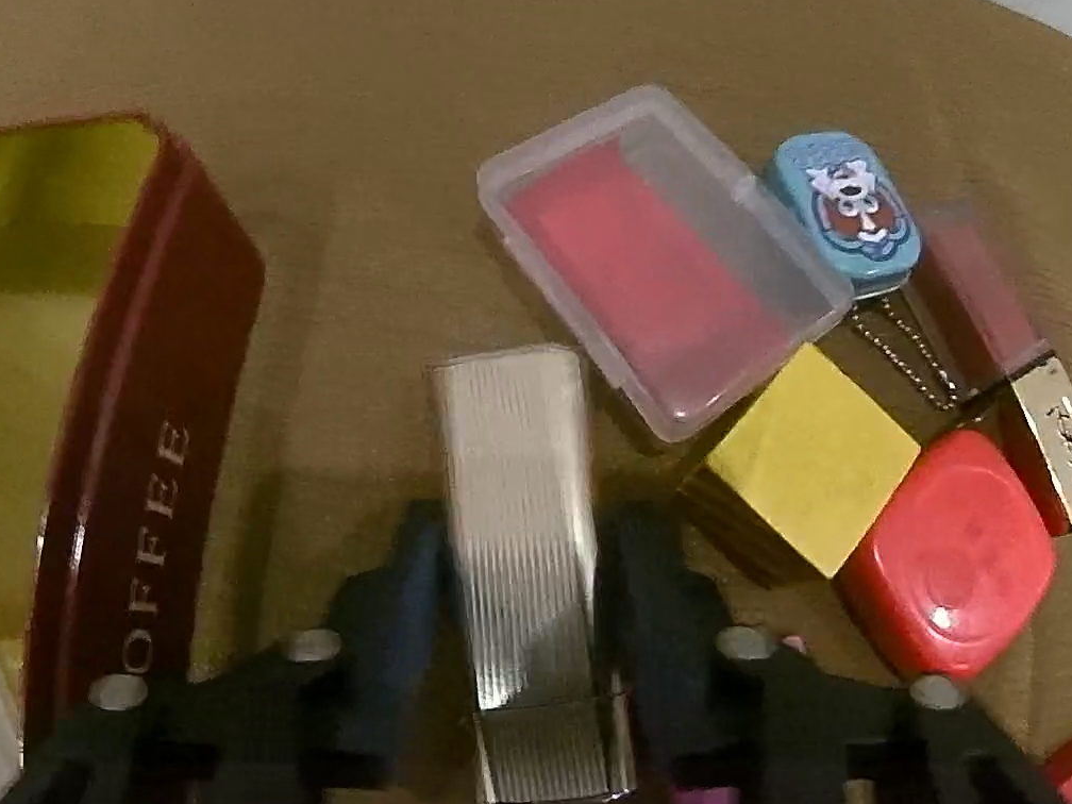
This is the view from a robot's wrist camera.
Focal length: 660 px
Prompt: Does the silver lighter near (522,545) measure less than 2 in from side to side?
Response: yep

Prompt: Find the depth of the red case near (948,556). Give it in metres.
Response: It's about 0.106 m away.

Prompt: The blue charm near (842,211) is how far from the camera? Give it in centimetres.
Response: 13.1 cm or so.

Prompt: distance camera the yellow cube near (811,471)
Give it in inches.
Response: Looks like 4.0 in.

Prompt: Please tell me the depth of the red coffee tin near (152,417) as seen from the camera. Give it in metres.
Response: The camera is 0.101 m from the red coffee tin near (152,417).

